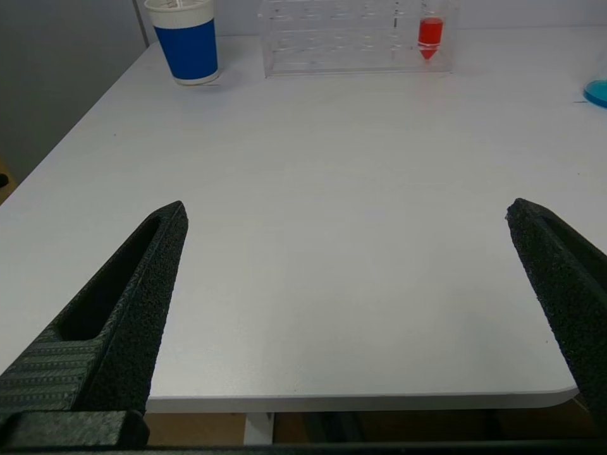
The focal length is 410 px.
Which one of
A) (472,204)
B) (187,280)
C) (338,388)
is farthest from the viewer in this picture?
(472,204)

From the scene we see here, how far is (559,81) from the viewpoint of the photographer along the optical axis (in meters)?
0.467

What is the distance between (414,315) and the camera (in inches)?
9.67

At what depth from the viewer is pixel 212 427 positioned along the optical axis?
0.242 metres

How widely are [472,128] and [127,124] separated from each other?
1.191ft

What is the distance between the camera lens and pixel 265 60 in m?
0.528

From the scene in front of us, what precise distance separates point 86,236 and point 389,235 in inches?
9.05

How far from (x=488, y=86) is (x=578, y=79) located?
0.369 ft

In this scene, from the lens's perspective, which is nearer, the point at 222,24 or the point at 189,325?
the point at 189,325

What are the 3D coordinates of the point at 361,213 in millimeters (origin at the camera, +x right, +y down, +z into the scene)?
(46, -11, 316)

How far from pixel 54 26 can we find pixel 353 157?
65.5cm

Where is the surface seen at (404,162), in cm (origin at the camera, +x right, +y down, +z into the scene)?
(9.2, -5.9, 36.4)

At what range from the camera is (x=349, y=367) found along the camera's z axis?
22.4 cm

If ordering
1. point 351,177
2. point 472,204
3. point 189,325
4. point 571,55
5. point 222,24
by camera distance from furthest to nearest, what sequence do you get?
1. point 222,24
2. point 571,55
3. point 351,177
4. point 472,204
5. point 189,325

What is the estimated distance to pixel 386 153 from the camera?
0.374 meters

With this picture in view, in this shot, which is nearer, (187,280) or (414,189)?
(187,280)

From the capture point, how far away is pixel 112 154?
0.403 meters

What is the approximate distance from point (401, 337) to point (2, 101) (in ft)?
3.192

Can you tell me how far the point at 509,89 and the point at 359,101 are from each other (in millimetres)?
178

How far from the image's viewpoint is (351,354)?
0.754ft

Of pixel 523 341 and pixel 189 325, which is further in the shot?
pixel 189 325

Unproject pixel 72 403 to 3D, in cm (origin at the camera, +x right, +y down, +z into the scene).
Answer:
(-3.6, 2.7, 6.4)

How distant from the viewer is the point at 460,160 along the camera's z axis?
36.0 cm
